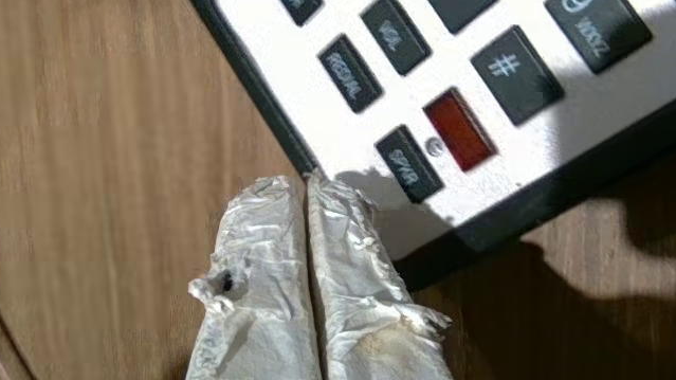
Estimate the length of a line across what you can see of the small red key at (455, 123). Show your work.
Actual size ~ 1.4 cm
Edge pixels: (439, 98), (480, 163)
Size in the image = sqrt((480 - 439)**2 + (163 - 98)**2) = 77 px
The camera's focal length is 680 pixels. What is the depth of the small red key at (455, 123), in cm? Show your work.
Depth = focal length * actual size / size in the image = 680 * 1.4 / 77 = 12.4 cm
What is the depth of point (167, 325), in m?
0.225
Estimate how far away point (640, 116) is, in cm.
10.8
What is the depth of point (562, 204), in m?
0.120
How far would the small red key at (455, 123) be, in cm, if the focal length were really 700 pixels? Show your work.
Depth = focal length * actual size / size in the image = 700 * 1.4 / 77 = 12.7 cm
